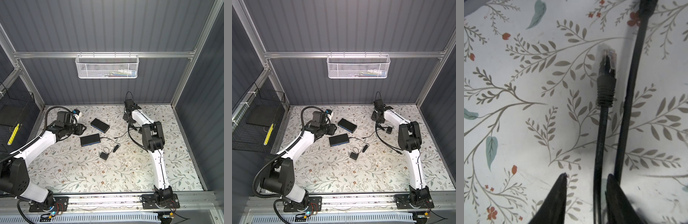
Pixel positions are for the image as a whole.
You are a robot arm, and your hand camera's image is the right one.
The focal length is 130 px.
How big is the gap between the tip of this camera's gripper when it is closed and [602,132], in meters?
0.038

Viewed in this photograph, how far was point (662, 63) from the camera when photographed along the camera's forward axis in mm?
96

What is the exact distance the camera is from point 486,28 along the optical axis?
0.137 metres

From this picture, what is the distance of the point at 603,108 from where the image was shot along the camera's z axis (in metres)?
0.103

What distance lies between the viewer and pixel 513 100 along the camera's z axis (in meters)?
0.130

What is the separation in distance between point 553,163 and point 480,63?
12.4 cm

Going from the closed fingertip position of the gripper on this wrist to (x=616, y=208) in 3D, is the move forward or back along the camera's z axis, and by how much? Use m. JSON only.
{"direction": "back", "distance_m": 0.024}

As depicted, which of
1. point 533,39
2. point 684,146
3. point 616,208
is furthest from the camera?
point 533,39

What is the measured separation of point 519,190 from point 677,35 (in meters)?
0.192

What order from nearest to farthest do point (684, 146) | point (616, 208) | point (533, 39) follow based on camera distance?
point (616, 208)
point (684, 146)
point (533, 39)

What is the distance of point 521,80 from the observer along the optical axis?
12.8 cm

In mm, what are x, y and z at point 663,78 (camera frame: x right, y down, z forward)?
(71, -26, 96)

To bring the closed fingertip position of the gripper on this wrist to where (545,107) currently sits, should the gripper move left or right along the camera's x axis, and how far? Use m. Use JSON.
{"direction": "left", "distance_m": 0.036}

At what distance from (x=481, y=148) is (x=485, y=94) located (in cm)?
5.3

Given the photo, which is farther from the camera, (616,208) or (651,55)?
(651,55)

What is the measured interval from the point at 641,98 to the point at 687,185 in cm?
7.4

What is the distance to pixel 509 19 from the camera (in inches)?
5.11

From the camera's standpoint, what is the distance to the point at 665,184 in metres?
0.097

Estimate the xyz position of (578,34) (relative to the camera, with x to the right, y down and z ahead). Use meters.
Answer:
(0.003, -0.065, 0.112)

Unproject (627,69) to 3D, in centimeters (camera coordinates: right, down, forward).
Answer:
(4.4, -3.4, 10.3)

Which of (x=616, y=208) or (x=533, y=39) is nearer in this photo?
(x=616, y=208)

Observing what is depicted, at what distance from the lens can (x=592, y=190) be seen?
0.368ft

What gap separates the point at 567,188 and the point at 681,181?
9.5cm

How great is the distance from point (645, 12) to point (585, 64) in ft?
0.202

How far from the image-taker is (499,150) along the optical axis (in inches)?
5.33

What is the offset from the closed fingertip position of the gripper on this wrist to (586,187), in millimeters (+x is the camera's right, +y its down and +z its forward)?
(2, 15, 18)

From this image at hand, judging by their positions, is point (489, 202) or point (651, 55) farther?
point (489, 202)
